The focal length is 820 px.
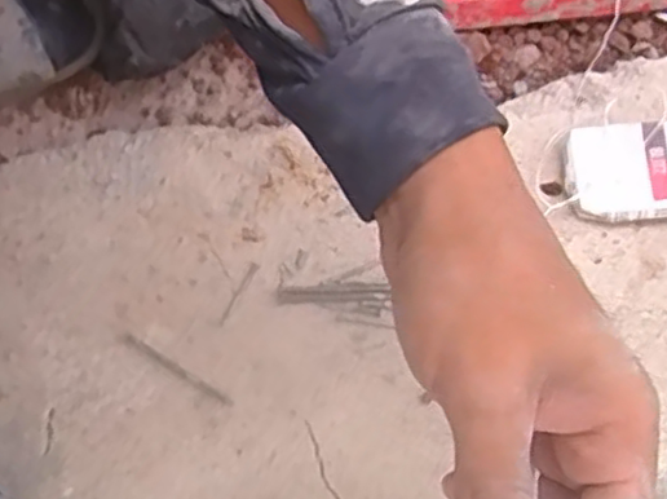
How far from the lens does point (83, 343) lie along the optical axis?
1.531 ft

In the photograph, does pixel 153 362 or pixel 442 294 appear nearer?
pixel 442 294

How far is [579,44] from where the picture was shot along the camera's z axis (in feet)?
1.846

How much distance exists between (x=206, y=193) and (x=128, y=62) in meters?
0.094

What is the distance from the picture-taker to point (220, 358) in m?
0.454

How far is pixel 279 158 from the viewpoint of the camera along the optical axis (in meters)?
0.504

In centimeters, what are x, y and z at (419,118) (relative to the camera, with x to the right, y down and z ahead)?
(2.4, -3.7, 23.0)

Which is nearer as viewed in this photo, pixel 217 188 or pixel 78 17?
pixel 217 188

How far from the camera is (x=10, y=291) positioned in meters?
0.481

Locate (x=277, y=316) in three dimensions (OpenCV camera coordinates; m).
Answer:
(-0.031, 0.037, 0.462)

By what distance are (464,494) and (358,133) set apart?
4.12 inches

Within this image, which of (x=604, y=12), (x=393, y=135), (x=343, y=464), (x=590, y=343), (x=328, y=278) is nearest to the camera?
(x=590, y=343)

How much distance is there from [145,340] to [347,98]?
267mm

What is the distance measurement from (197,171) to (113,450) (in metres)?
0.169

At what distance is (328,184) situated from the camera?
496 mm

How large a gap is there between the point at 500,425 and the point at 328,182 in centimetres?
30.4

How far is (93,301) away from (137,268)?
30 millimetres

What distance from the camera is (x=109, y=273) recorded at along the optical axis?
48.1cm

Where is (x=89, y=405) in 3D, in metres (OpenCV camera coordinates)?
(-0.130, 0.084, 0.452)

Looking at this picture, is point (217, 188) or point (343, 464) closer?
point (343, 464)

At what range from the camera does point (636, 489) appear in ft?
0.691

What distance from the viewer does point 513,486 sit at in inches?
8.36

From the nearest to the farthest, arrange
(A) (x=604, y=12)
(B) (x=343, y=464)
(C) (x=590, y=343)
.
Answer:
(C) (x=590, y=343) < (B) (x=343, y=464) < (A) (x=604, y=12)
